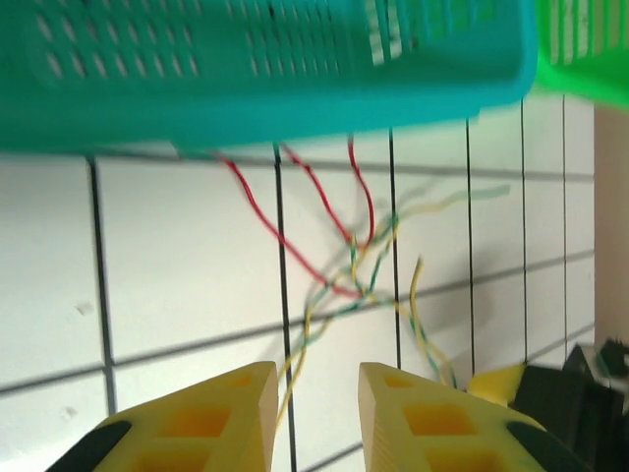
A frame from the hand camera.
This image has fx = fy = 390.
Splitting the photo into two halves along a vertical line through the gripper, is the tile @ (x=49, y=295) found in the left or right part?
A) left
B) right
A) left
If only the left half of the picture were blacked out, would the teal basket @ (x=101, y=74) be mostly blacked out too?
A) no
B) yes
B) yes
